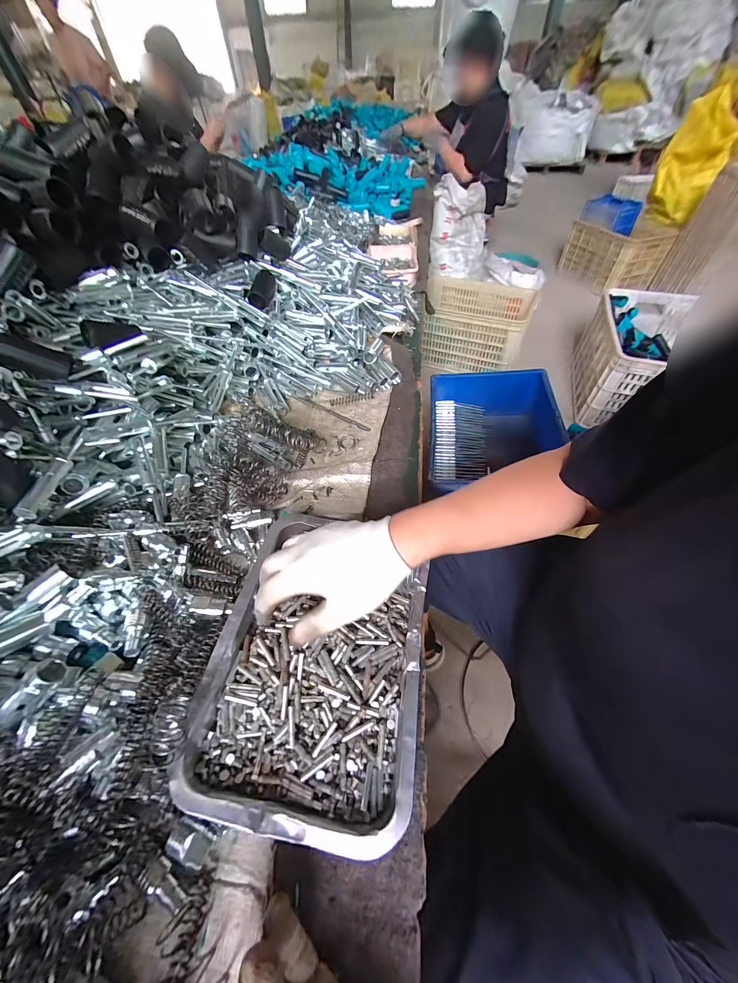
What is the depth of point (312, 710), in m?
0.282
